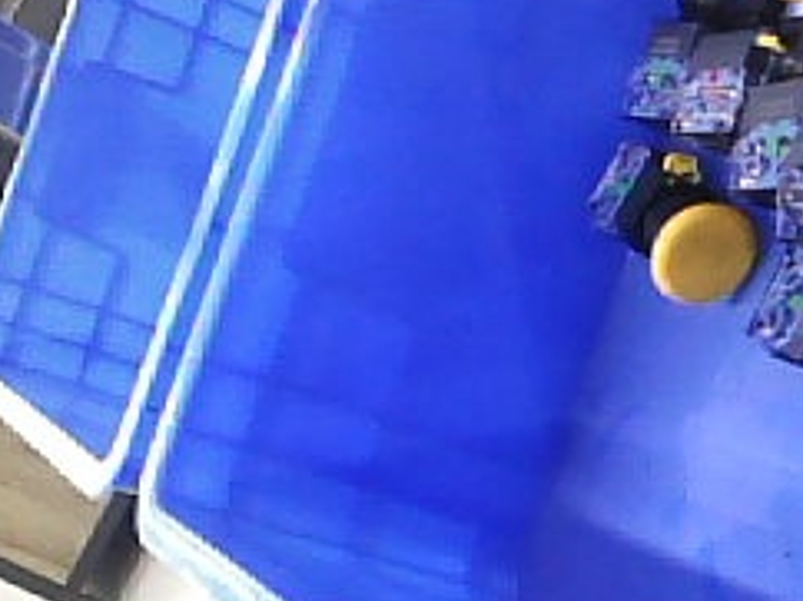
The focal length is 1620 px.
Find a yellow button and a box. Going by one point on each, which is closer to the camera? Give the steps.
Yellow button: pixel (708, 247), depth: about 55.1 cm
Box: pixel (449, 436), depth: about 61.2 cm
Comparison: 55.1 < 61.2
Closer: yellow button
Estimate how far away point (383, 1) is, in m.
0.58
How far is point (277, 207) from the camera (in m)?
0.58
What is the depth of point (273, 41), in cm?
60.7
